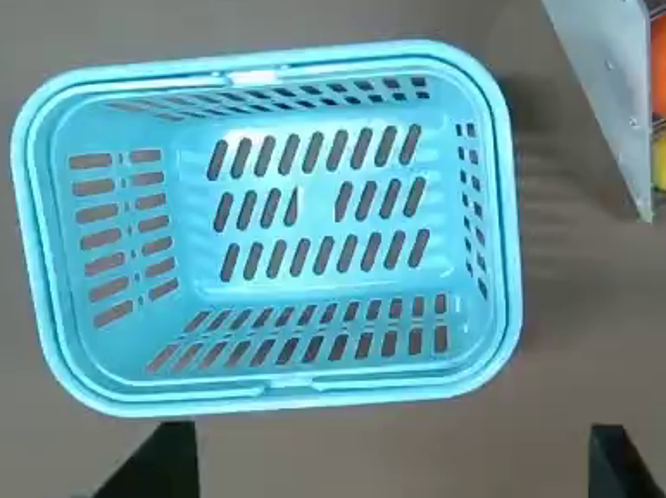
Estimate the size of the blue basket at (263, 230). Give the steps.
Physical span ≈ 32.3 cm
Edge pixels: (25, 251), (516, 212)
Apparent span = √((516 − 25)² + (251 − 212)²) = 493 px
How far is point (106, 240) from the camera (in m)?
0.499
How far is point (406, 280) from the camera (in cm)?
61.4
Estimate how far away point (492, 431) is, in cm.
63.4
